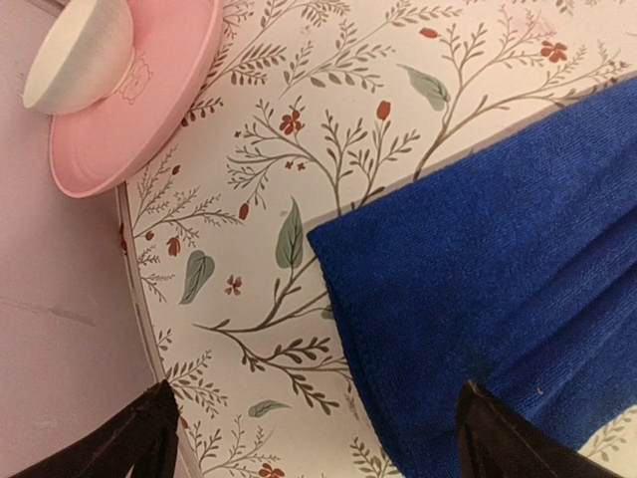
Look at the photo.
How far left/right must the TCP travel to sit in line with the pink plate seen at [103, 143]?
Left by 17 cm
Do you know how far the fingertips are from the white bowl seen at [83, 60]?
24 cm
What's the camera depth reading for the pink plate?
23 cm
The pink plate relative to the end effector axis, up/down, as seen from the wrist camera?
Up by 5 cm
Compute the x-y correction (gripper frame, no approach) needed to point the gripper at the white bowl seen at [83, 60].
Left by 16 cm and up by 12 cm
